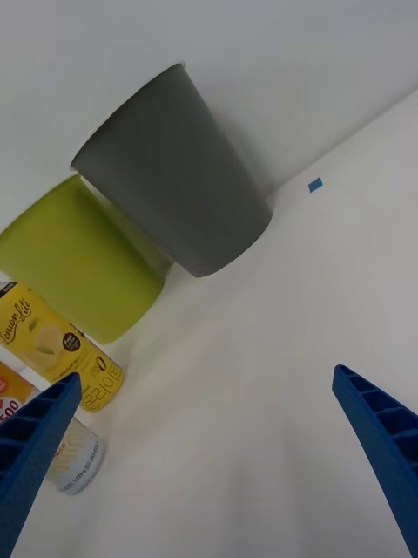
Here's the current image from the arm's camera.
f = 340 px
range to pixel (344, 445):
16.8 centimetres
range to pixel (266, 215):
48.0 centimetres
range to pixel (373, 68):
49.0 centimetres
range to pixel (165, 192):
42.0 centimetres
